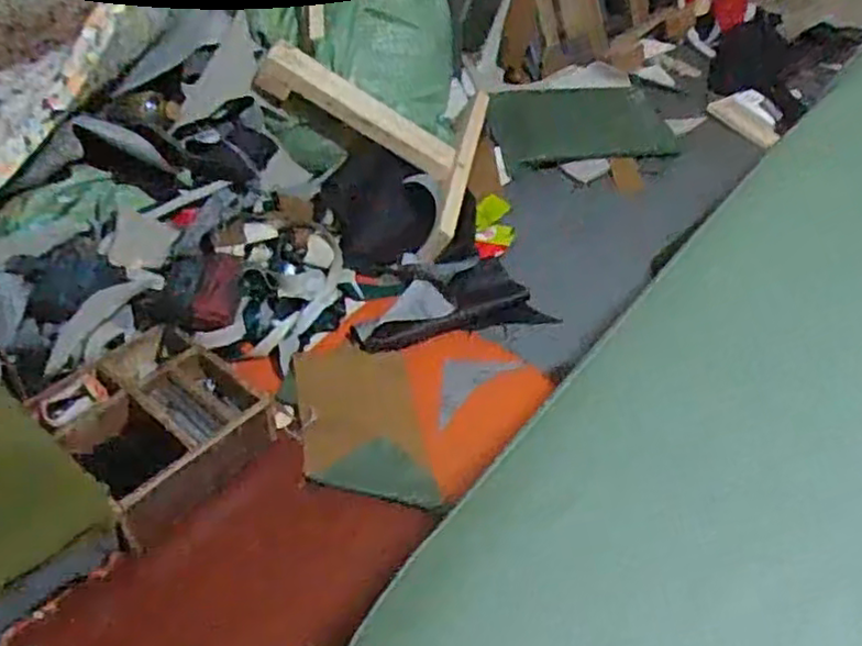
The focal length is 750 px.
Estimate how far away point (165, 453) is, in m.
0.915
